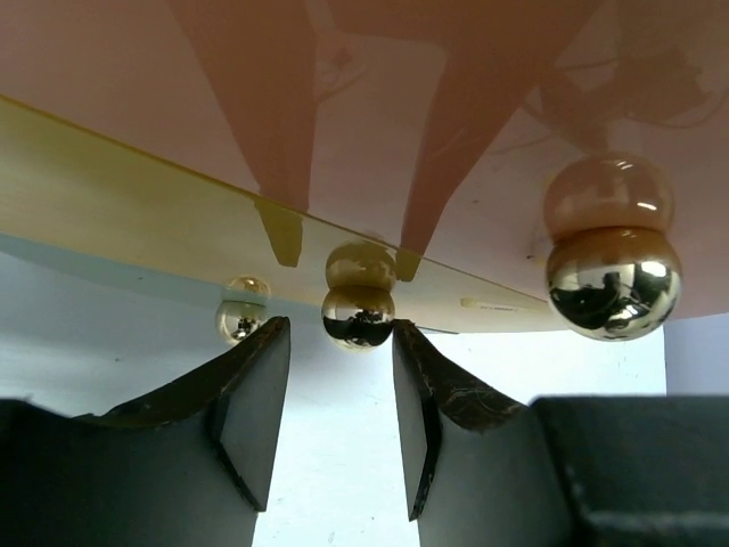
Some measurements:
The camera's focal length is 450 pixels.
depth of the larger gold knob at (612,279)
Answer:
Approximately 3.0 inches.
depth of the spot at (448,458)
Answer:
Approximately 2.3 inches.
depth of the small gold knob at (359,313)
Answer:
Approximately 5.1 inches.
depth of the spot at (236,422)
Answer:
Approximately 3.3 inches.
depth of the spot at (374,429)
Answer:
Approximately 12.4 inches.
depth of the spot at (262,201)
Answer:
Approximately 3.3 inches.
